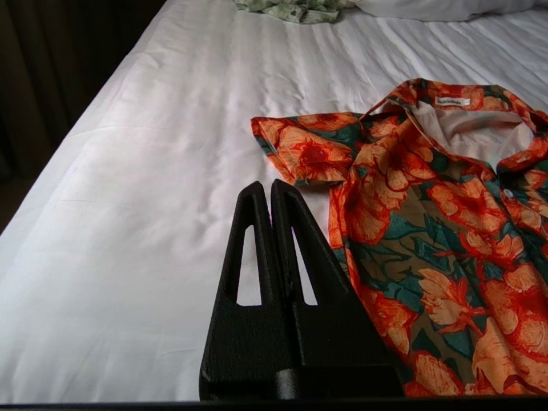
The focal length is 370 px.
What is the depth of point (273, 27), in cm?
95.4
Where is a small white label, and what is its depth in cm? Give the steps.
Pixel: (441, 99)
Edge pixels: (435, 101), (470, 102)
Size in pixels = sqrt((470 - 435)^2 + (102 - 101)^2) = 35 px
Actual size ≈ 6.0 cm
Distance = focal length * actual size / size in pixels = 370 * 6.0 / 35 = 63.4 cm
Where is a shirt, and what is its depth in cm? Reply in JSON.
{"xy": [461, 176], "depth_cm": 49.9}
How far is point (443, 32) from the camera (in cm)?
98.5
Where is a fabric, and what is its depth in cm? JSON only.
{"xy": [301, 16], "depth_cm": 102.0}
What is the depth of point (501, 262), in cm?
37.3
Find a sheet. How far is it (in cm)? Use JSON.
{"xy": [76, 323], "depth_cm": 27.0}
